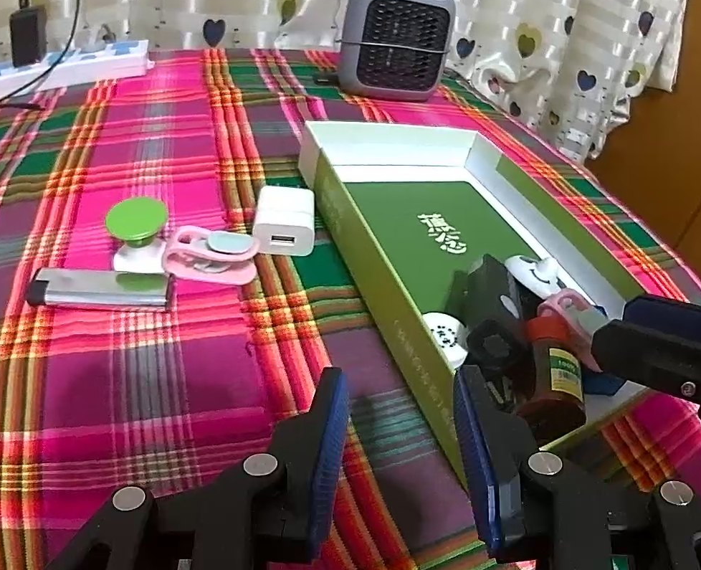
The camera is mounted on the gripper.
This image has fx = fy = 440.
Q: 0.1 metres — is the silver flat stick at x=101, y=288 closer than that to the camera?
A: no
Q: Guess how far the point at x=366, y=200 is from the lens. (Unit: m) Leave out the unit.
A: 0.29
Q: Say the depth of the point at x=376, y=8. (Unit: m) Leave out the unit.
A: 0.37
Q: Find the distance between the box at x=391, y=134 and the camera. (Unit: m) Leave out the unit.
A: 0.31
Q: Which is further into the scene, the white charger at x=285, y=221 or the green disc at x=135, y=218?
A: white charger
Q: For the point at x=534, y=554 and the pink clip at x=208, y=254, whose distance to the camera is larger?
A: pink clip at x=208, y=254
